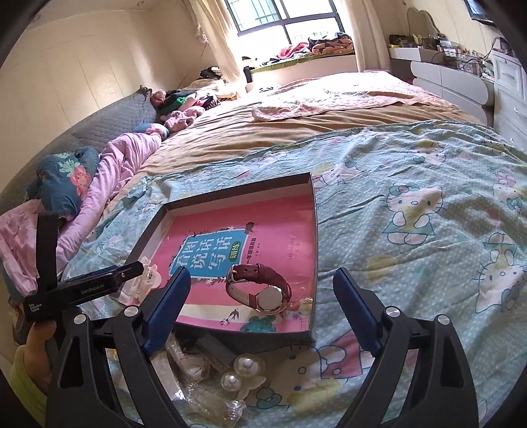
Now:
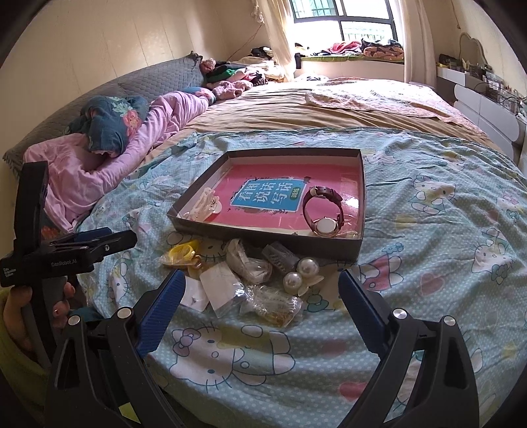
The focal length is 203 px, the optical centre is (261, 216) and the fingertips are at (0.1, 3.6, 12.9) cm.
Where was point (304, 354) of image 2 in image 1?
out of view
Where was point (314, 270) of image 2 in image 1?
[253, 371]
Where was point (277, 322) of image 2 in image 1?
[222, 423]
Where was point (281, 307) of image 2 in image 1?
[223, 409]
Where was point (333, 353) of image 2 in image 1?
out of view
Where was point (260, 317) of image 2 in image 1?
[205, 417]
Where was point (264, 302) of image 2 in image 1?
[206, 403]
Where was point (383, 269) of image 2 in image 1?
[351, 348]
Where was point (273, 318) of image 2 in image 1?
[218, 418]
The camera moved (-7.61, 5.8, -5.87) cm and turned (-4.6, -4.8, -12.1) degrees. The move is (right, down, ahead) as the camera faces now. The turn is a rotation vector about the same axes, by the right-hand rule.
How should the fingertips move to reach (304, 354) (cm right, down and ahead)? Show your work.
Match in image 1: out of view, so can't triangulate
Depth by eye ≈ 15.3 cm
Right of the camera ≈ 4.0 cm
Down from the camera ≈ 12.8 cm
Offset = (right, down, depth) - fingertips = (4.0, 12.8, 15.3) - (0.1, 3.6, 12.9) = (3.9, 9.2, 2.4) cm
Would closing now pinch that exact spot? no
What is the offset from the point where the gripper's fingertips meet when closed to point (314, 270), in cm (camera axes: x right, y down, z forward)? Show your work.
Match in image 1: (253, 371)
Lens distortion: too large to triangulate
Depth by eye ≈ 20.1 cm
Right of the camera ≈ 5.5 cm
Down from the camera ≈ 5.7 cm
Offset = (right, down, depth) - fingertips = (5.5, 5.7, 20.1) - (0.1, 3.6, 12.9) = (5.4, 2.1, 7.2) cm
Would closing now pinch that exact spot? no
